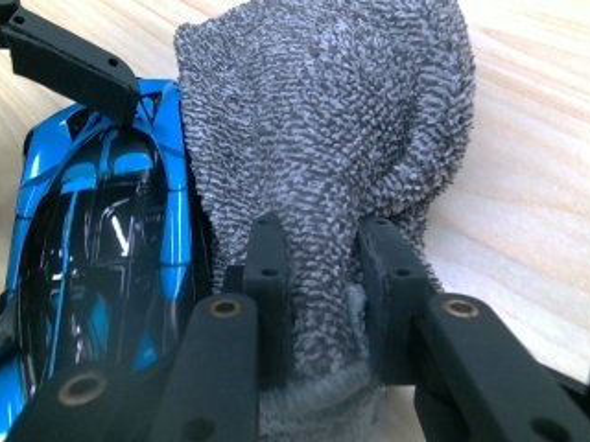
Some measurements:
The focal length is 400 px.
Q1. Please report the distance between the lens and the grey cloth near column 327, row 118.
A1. 88 mm

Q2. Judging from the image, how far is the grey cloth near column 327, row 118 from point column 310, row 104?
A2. 6 mm

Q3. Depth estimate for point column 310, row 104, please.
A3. 90 mm

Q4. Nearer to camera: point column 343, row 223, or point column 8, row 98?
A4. Point column 343, row 223

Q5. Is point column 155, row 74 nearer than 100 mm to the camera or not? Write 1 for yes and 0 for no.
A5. 0

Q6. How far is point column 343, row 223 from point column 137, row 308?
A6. 61 mm

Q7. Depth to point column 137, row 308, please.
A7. 105 mm

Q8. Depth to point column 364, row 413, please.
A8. 84 mm

